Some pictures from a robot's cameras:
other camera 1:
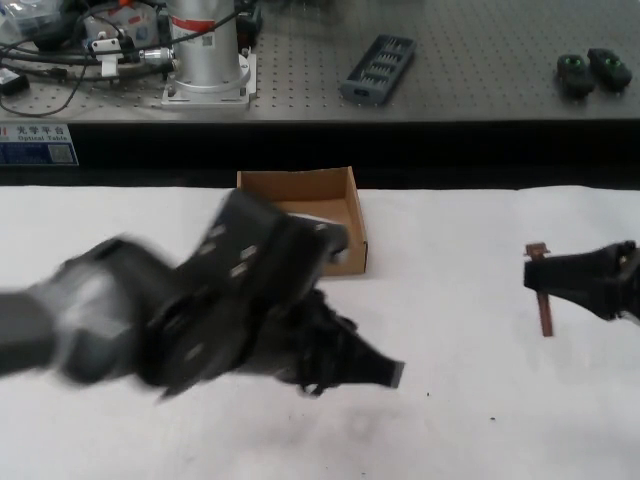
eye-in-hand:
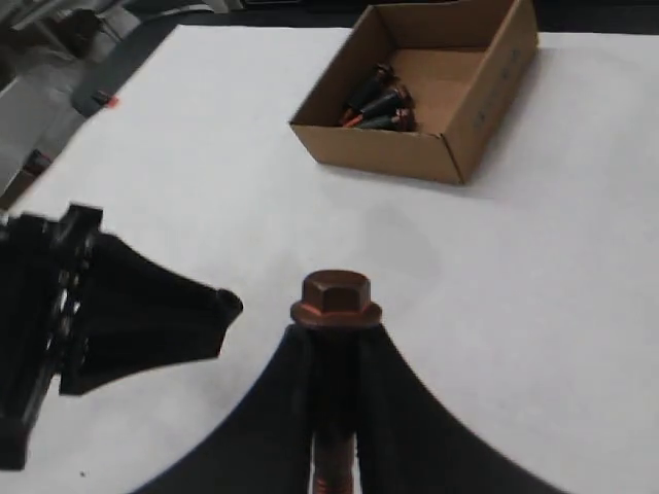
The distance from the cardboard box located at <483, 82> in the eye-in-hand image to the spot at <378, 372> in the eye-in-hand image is 11.5 in.
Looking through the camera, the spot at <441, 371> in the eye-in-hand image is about 11.0 in away.
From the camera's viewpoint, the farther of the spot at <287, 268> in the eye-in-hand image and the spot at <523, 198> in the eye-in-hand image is the spot at <287, 268> in the eye-in-hand image.
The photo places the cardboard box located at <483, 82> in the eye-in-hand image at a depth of 13.6 in.
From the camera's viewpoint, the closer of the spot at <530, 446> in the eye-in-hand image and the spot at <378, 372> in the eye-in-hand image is the spot at <378, 372> in the eye-in-hand image.
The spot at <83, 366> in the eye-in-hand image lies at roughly 9.0 in from the camera.
